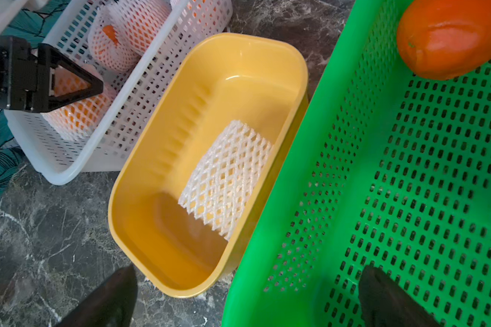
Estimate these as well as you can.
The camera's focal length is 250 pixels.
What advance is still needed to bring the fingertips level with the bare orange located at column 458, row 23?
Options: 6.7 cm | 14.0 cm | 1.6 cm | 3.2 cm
14.0 cm
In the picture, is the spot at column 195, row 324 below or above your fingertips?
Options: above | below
below
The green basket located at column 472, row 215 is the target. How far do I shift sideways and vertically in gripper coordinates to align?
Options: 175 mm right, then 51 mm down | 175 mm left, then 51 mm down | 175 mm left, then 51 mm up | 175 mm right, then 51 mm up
175 mm right, then 51 mm down
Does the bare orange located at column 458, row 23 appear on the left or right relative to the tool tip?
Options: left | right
right
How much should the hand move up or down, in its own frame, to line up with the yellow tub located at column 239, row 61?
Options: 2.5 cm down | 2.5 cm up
2.5 cm up
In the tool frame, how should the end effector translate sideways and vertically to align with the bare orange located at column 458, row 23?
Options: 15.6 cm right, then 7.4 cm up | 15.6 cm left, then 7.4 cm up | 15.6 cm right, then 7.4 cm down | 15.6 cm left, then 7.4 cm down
15.6 cm right, then 7.4 cm up
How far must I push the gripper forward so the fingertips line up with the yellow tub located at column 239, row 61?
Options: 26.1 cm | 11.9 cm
26.1 cm
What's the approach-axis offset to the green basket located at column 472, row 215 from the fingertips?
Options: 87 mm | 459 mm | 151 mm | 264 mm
87 mm
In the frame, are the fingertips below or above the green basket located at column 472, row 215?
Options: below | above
below
